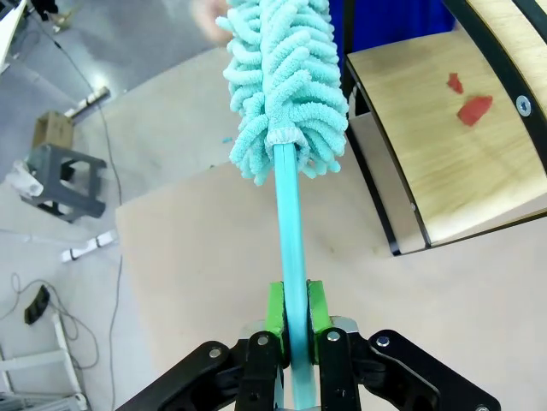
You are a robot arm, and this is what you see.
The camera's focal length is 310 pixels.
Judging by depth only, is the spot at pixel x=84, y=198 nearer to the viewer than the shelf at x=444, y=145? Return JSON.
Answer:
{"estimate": false}
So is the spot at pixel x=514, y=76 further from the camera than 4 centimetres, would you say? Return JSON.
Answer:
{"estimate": true}
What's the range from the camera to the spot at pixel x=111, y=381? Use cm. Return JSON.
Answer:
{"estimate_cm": 131.4}
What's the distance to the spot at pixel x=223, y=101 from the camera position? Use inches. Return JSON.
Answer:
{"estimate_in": 58.8}
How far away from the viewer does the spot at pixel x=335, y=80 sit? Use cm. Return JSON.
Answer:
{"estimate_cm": 13.7}
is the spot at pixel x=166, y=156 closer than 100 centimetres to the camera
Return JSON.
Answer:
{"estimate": false}
